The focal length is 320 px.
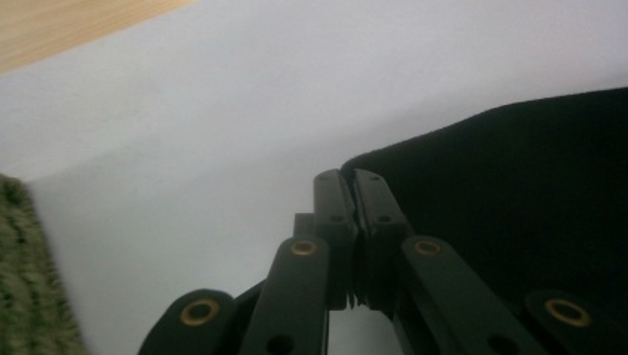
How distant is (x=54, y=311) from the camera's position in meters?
0.123

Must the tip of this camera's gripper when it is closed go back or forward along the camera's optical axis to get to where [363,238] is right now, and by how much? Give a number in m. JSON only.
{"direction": "back", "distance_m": 0.031}

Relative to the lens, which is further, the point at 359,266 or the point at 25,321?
the point at 25,321

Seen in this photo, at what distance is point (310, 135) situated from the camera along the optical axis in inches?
6.77

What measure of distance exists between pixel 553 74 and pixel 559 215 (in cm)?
10.3

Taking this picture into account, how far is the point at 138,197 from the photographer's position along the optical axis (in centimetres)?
15.4

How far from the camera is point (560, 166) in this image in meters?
0.165

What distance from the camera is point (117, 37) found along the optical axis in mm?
184

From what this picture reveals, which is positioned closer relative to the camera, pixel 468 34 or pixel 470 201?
pixel 470 201

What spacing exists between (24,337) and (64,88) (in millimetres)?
126

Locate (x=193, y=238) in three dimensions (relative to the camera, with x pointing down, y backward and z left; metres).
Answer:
(0.029, -0.149, 0.056)

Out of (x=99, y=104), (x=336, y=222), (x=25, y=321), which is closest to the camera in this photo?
(x=336, y=222)

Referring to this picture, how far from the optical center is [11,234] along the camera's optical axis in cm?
12.5

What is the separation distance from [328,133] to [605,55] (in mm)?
195

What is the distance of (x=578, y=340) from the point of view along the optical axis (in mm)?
50

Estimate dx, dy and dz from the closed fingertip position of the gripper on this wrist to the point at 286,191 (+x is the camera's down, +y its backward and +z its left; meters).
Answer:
(0.000, -0.047, 0.023)

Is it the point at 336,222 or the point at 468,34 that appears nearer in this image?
the point at 336,222

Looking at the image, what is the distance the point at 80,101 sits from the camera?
0.554 ft

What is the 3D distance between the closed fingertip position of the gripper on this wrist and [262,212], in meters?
0.055

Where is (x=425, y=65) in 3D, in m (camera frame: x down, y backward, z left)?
(-0.068, -0.194, -0.068)

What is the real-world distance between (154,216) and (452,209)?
140 mm

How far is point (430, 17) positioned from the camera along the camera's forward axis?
0.208 metres

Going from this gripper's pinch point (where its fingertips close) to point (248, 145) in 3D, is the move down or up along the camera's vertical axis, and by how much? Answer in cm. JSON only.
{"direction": "up", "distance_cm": 2.4}

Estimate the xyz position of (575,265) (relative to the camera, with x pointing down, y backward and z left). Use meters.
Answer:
(0.038, -0.136, -0.112)

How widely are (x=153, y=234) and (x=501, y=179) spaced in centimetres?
17.1

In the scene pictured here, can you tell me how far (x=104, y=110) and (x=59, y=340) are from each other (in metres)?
0.110

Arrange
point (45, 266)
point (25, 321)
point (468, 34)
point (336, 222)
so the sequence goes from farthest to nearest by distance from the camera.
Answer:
1. point (468, 34)
2. point (45, 266)
3. point (25, 321)
4. point (336, 222)
